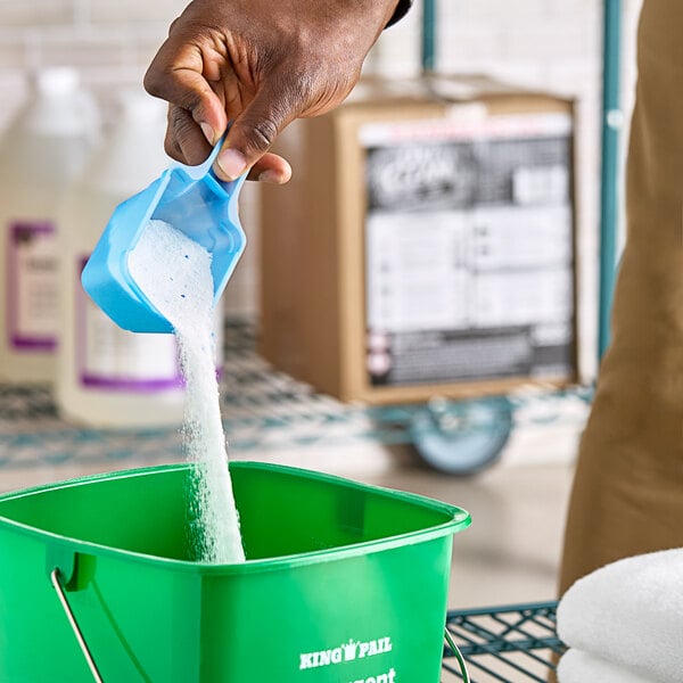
Could you tell me the width of the white plastic jug at (88, 334)? In m, please. Use a full sentence. The estimated width of the white plastic jug at (88, 334) is 0.16 m.
depth check: the blue plastic scoop vs the cardboard box, which is farther
Use a full sentence. Of the blue plastic scoop and the cardboard box, the one farther from the camera is the cardboard box.
Depth estimate for the white plastic jug at (88, 334), please. In m, please. Use a full sentence. Relative to the camera, the white plastic jug at (88, 334) sits at a depth of 2.23 m.
Measure the white plastic jug at (88, 334) for me, longest side. In m, please. Use a full sentence. Physically, the white plastic jug at (88, 334) is about 0.33 m in length.
